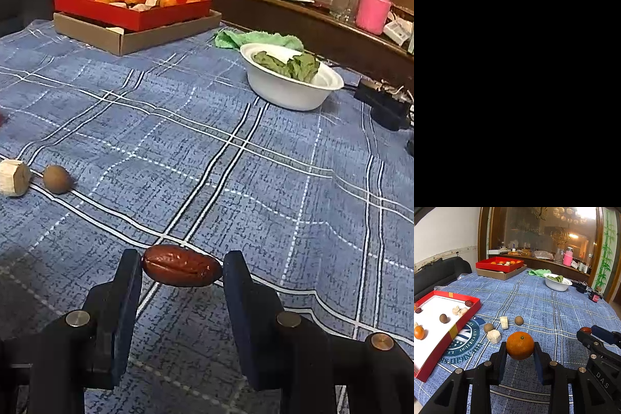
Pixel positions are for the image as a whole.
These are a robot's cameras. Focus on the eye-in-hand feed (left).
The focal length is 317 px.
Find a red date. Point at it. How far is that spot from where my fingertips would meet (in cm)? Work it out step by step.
Where the fingertips would meet: at (183, 271), depth ~ 12.9 cm
Red date: at (181, 265), depth ~ 11.6 cm
Forward = object depth - fingertip depth = 11.6 - 12.9 = -1.3 cm
Right of the fingertips ~ -0.1 cm
Down from the fingertips ~ -0.6 cm
Total distance = sqrt(forward**2 + right**2 + down**2) = sqrt((-1.3)**2 + (-0.1)**2 + (-0.6)**2) = 1.4 cm
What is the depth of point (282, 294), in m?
0.193
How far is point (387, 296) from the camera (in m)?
0.194
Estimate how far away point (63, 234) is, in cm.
20.9
